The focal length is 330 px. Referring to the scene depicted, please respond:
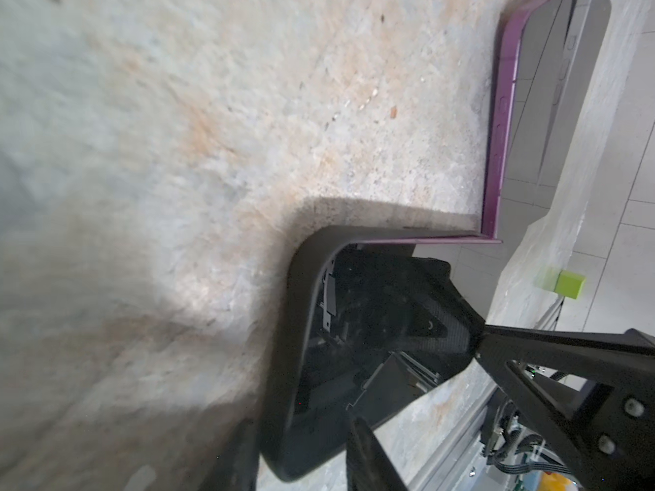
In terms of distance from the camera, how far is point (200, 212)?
0.066 meters

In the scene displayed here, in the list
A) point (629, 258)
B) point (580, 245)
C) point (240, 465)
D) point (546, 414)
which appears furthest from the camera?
point (580, 245)

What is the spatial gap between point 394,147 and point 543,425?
158 millimetres

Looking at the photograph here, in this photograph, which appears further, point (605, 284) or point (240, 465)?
point (605, 284)

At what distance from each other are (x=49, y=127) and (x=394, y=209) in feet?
0.334

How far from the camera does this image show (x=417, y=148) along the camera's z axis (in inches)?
4.92

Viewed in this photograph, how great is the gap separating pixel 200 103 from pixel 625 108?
2.454 feet

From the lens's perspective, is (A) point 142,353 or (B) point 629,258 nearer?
(A) point 142,353

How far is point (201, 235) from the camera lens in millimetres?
68

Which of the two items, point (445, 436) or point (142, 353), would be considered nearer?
point (142, 353)

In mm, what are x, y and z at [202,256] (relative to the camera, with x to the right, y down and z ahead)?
(-27, 2, 69)

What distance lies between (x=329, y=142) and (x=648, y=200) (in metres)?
0.710

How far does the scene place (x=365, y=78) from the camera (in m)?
0.094

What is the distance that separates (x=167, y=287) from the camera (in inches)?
2.55

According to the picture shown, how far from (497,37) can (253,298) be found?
15.3 centimetres

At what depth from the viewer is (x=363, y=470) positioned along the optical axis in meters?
0.072

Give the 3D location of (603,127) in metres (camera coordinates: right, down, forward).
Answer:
(0.368, -0.149, 0.475)

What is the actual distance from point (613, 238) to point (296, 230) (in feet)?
2.365

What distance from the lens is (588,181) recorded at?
0.512 m

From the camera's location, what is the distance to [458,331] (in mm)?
178

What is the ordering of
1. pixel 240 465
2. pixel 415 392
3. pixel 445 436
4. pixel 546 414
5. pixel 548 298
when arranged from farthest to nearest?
1. pixel 548 298
2. pixel 445 436
3. pixel 546 414
4. pixel 415 392
5. pixel 240 465

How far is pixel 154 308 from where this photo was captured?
6.4 centimetres

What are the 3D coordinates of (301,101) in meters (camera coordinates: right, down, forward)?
(-0.007, -0.032, 0.079)
